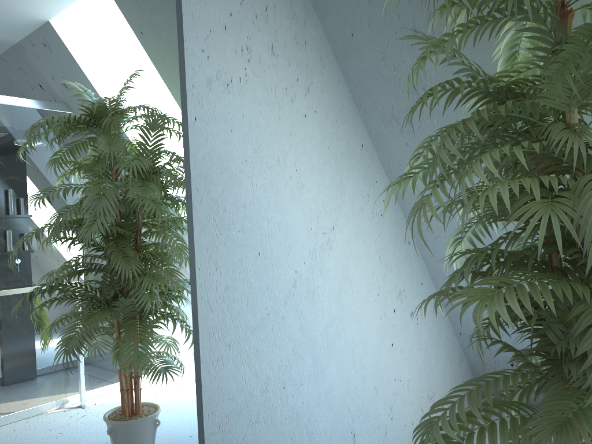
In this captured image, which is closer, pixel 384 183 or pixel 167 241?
pixel 167 241

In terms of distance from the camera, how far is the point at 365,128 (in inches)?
95.6

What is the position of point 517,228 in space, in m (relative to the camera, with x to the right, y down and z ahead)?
(0.41, 0.01, 0.96)

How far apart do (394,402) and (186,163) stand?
161 cm

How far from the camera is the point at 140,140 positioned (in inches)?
60.5

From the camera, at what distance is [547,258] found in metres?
1.32

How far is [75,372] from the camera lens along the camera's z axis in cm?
136

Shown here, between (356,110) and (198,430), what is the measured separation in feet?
4.96

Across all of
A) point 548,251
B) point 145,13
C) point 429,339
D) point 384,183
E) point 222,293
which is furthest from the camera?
point 429,339

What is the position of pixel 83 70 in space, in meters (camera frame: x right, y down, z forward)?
(-0.58, -0.42, 1.41)

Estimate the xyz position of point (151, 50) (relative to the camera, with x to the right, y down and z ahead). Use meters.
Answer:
(-0.44, -0.53, 1.58)

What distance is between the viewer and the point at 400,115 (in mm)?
2289

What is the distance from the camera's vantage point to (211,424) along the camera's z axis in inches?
65.8

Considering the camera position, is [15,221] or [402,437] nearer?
[15,221]

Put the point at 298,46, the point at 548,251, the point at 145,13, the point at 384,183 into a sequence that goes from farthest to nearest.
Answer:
the point at 384,183, the point at 298,46, the point at 145,13, the point at 548,251

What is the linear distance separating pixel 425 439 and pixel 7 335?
100 cm

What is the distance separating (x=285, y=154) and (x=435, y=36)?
0.74m

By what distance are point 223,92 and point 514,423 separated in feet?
4.32

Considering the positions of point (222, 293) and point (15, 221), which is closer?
point (15, 221)

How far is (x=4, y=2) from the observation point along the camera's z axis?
49.8 inches

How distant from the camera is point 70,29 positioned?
139 centimetres

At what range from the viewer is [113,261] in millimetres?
1453

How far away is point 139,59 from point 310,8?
906 mm
